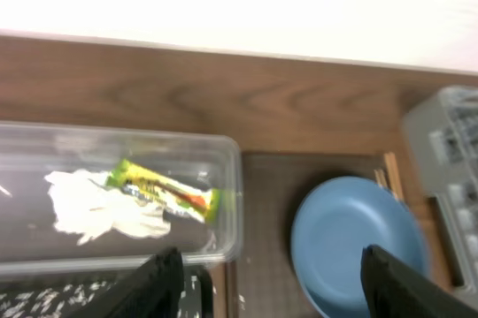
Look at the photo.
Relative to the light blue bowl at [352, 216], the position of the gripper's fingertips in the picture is lower.
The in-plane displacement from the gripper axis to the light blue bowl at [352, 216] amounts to 13 cm to the right and 20 cm down.
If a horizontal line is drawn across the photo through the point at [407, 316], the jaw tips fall above it.
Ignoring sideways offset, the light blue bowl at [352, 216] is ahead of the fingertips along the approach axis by 29 cm.
